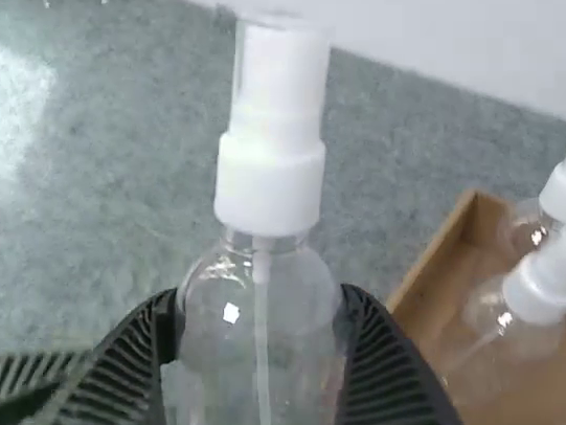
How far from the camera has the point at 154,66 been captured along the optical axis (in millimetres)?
430

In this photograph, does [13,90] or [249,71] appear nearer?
[249,71]

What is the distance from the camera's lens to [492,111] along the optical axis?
1.266ft

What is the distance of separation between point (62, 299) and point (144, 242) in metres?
0.063

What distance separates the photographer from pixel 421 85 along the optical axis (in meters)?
0.406

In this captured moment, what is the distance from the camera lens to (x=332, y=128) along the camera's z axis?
38.0 centimetres

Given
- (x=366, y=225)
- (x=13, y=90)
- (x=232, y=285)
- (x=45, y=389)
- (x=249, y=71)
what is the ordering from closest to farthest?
(x=249, y=71) → (x=232, y=285) → (x=45, y=389) → (x=366, y=225) → (x=13, y=90)

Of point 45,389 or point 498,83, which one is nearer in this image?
point 45,389

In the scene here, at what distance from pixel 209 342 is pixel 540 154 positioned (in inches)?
13.15

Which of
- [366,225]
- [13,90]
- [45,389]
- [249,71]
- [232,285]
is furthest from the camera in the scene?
[13,90]

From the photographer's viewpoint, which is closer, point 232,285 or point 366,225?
point 232,285

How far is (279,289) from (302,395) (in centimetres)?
3.1

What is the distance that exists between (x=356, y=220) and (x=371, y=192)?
0.027 m

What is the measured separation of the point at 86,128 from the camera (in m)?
0.391

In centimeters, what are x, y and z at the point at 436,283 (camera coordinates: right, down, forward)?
(9.6, 4.4, 29.8)

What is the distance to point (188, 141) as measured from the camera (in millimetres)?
378

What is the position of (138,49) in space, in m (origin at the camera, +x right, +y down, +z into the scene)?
(-0.137, -0.154, 0.445)

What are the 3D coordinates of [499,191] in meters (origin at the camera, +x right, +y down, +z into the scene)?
(0.154, -0.015, 0.338)

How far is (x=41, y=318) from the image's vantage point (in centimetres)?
30.3

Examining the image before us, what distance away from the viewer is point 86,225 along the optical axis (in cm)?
33.9

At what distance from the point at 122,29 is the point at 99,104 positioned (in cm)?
10.5

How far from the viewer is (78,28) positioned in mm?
469

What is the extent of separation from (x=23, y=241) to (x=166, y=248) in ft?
0.345
